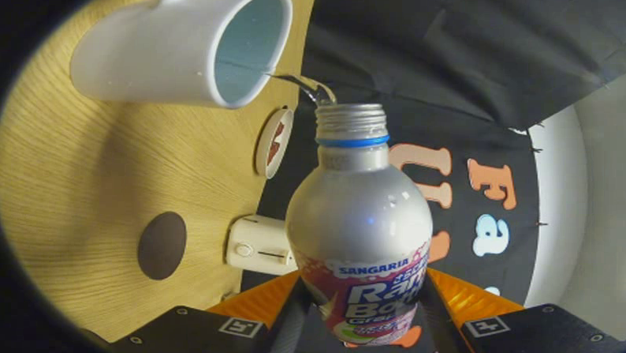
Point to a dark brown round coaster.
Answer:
[162, 245]

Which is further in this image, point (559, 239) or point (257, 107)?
point (559, 239)

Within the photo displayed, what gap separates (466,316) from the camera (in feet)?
0.25

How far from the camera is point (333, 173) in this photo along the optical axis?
101 millimetres

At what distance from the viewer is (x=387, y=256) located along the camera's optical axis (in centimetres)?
9.1

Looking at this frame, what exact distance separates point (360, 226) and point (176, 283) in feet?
1.14

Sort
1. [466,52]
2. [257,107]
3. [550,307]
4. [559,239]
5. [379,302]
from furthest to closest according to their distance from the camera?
[559,239] → [466,52] → [257,107] → [379,302] → [550,307]

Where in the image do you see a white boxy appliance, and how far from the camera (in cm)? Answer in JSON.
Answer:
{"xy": [258, 245], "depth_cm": 50.4}

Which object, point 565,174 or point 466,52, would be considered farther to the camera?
point 565,174

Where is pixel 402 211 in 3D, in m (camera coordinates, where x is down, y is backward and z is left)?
(0.015, -0.093, -0.034)

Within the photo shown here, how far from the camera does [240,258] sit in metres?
0.50

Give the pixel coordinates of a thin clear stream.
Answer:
(304,85)

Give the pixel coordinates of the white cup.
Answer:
[181,48]

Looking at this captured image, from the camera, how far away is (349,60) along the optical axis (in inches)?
32.70

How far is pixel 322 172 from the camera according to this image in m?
0.10

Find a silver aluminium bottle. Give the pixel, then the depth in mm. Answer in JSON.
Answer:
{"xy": [357, 216], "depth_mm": 92}

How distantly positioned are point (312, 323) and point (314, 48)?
3.444ft

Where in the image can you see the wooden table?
(83, 170)

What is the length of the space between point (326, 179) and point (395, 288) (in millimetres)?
63

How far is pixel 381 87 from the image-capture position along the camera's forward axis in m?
0.92

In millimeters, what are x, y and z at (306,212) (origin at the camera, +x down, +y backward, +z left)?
(17, -103, 3)

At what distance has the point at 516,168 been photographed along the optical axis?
880 millimetres

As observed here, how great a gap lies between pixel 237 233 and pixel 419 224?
0.47m
